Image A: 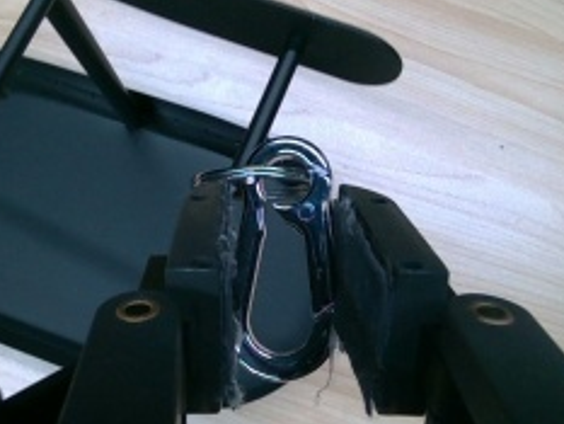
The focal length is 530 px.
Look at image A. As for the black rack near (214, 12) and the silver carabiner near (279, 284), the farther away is the silver carabiner.
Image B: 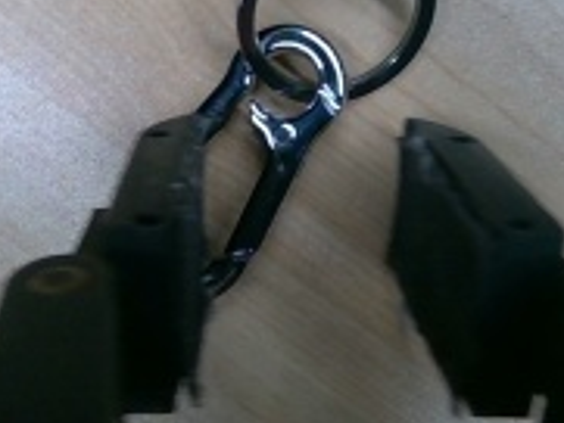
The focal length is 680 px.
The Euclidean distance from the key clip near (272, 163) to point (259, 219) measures 1.0 cm.
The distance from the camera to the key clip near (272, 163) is 10.7 cm.
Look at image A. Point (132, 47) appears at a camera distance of 32.8 cm.
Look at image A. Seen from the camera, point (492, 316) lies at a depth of 7.6 cm.
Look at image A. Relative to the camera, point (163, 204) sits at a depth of 30.9 cm.
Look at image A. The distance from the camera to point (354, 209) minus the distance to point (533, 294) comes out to -21.6 cm.
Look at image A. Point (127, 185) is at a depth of 31.0 cm.
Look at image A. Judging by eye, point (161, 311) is 7.2 cm from the camera.
